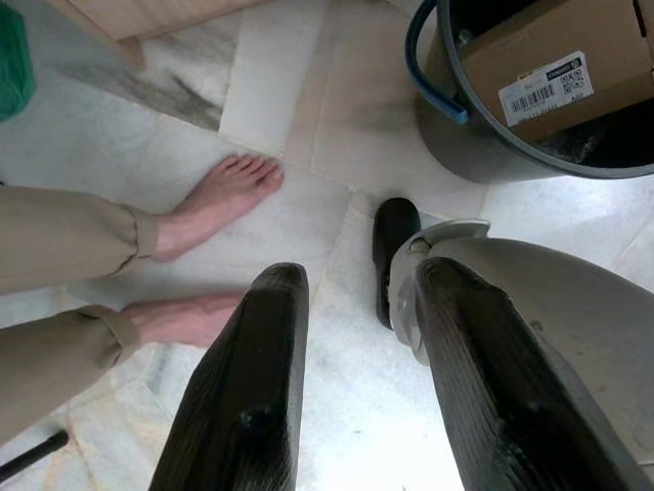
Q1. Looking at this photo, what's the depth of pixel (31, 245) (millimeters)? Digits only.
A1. 389

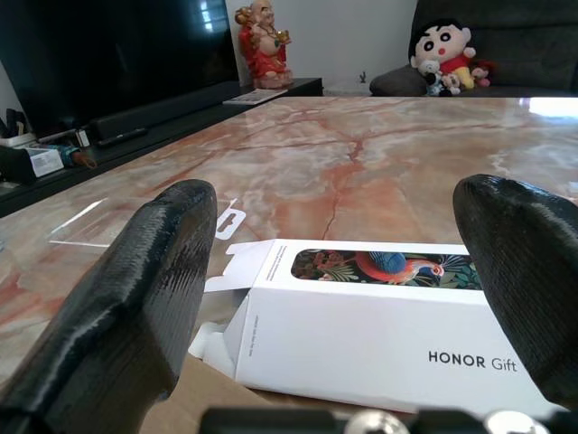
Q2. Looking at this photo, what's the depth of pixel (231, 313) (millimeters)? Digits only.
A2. 256

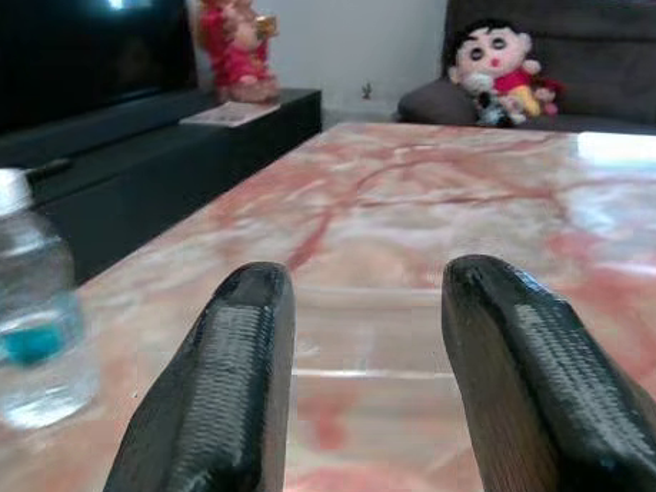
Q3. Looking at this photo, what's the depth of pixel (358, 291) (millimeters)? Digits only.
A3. 436

